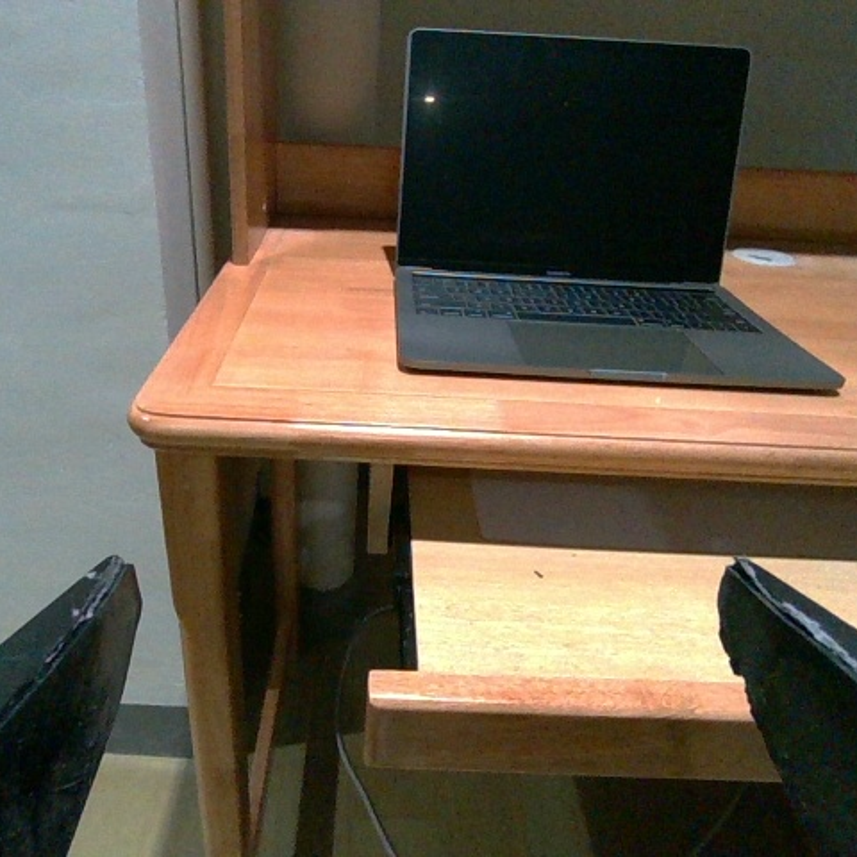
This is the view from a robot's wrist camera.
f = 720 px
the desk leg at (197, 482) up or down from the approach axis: down
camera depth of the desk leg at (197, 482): 43 centimetres
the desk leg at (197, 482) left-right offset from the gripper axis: left: 11 centimetres
